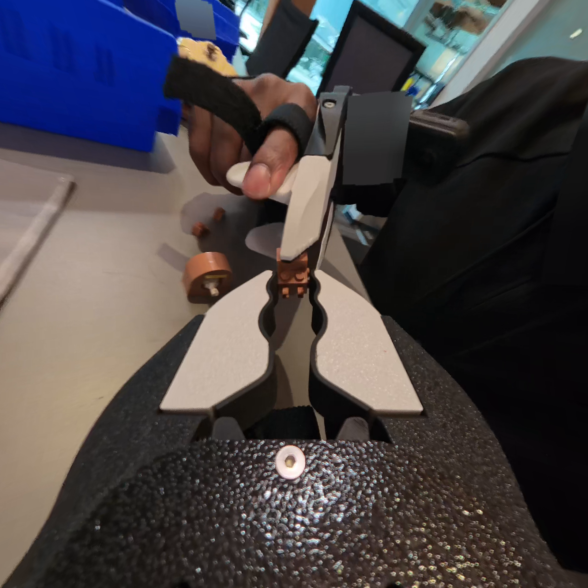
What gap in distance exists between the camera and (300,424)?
0.543 feet

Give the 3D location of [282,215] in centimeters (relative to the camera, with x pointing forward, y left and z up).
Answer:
(19.0, 0.9, 6.0)

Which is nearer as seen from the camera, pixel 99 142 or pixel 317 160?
pixel 317 160

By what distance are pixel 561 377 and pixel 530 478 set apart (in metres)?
0.084

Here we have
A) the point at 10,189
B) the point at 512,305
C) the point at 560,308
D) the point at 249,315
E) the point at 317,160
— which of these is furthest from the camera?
the point at 512,305

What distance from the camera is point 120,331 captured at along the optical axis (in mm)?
146

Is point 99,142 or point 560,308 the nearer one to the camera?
point 560,308

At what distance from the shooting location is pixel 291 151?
13.1cm

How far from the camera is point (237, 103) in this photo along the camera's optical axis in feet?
0.399

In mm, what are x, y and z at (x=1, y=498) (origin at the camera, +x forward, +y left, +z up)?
(93, 111, -77)

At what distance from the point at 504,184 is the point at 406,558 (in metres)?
0.305

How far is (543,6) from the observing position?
139.5 cm

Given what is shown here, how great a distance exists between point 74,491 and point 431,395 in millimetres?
82

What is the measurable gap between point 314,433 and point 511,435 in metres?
0.167

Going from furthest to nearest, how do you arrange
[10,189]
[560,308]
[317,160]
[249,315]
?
1. [560,308]
2. [10,189]
3. [317,160]
4. [249,315]

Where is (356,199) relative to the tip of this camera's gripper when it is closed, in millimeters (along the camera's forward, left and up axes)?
(245, -98, 138)

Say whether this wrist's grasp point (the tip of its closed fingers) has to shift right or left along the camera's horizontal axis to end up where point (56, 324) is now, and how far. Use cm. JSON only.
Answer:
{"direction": "left", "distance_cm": 12.7}

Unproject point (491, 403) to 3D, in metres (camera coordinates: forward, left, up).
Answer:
(0.212, -0.169, -0.094)

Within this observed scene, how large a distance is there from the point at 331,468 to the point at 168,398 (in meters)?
0.044

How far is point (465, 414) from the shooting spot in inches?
2.43

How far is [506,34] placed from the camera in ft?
4.947

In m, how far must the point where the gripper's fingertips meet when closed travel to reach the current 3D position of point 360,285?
0.185

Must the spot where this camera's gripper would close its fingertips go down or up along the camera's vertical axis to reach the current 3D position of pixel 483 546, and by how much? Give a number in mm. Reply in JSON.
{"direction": "down", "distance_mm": 51}

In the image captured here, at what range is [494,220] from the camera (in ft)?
0.756

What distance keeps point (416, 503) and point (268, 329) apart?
2.81 inches

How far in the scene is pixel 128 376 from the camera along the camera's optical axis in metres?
0.135

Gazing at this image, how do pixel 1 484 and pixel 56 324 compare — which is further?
pixel 56 324
